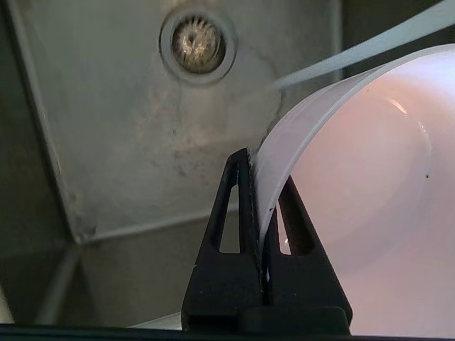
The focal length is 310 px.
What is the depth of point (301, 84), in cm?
52.6
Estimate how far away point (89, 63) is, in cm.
42.5
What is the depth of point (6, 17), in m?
0.383
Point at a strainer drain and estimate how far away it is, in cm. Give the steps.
Pixel: (195, 36)
Edges: (161, 27), (232, 62)
Span in the image = √((232 − 161)² + (62 − 27)²) = 79 px
Physical span ≈ 11.6 cm
Depth = focal length × physical span ÷ span in the image = 310 × 11.6 ÷ 79 = 45.5 cm
